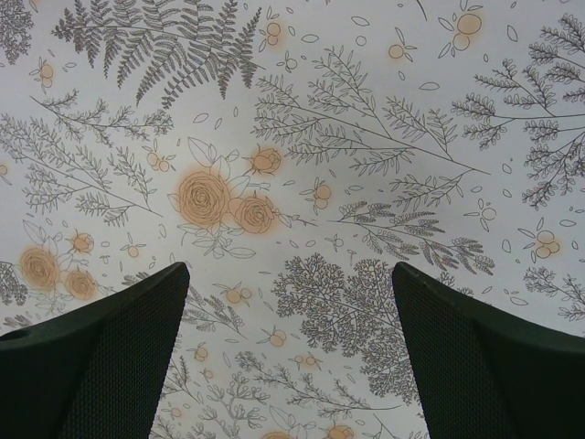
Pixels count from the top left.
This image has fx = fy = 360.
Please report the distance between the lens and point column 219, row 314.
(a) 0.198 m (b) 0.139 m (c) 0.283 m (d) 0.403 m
c
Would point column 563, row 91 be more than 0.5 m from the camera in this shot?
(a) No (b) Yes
a
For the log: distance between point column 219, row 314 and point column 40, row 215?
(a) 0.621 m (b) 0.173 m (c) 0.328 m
b
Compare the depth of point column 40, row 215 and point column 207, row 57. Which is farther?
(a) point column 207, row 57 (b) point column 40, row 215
b
